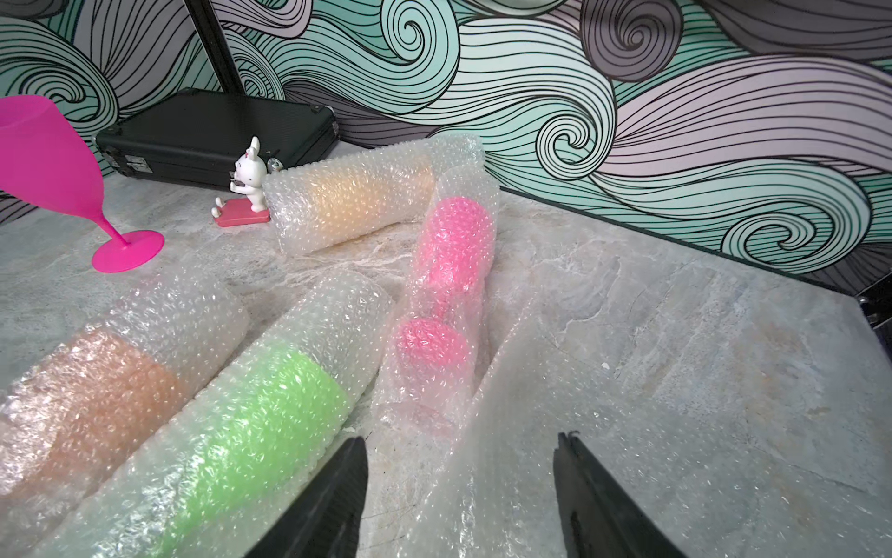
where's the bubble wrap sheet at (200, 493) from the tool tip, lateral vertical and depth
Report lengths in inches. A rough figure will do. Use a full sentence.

The move that takes the tool tip to the bubble wrap sheet at (200, 493), in its own frame, is 6 in to the left, 4 in down and 2 in forward.

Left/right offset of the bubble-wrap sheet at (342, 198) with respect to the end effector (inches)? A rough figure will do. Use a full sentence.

Seen from the wrist camera, the bubble-wrap sheet at (342, 198) is offset from the fingertips by 6 in to the left.

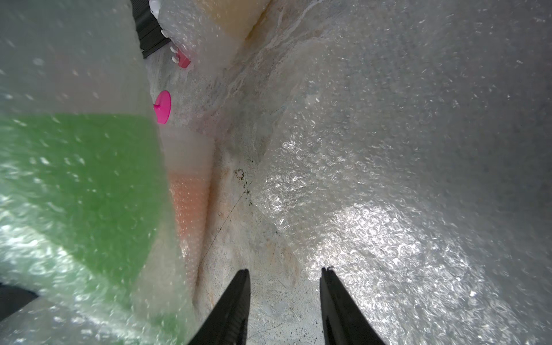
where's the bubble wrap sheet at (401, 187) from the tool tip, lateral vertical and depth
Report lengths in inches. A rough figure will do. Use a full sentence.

The move that takes the tool tip to the bubble wrap sheet at (401, 187), in its own frame, is 4 in to the right, 0 in up and 3 in forward.

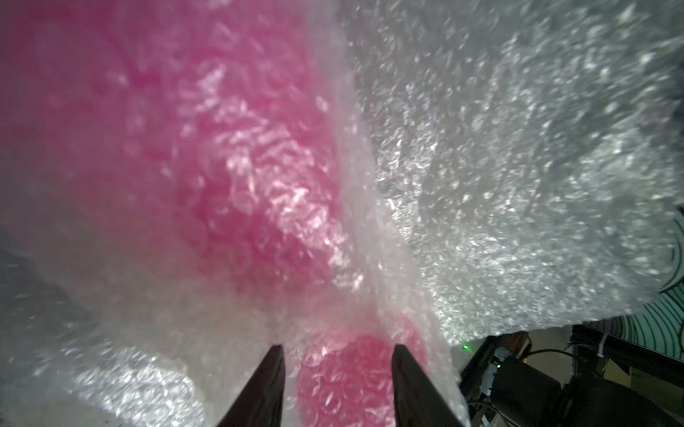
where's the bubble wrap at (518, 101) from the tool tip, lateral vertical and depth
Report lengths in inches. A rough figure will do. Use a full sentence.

The move that takes the tool tip to the bubble wrap at (518, 101), in its own frame, is 3 in to the right, 3 in up and 2 in forward.

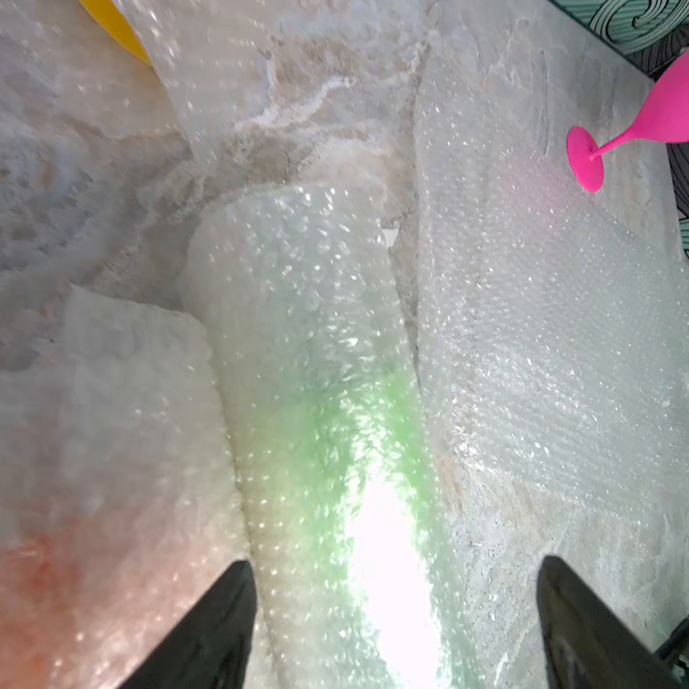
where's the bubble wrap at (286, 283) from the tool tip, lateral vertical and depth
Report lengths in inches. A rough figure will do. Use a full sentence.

The move that takes the tool tip to the bubble wrap at (286, 283), in its own frame, is 2 in to the left, 2 in up and 3 in forward.

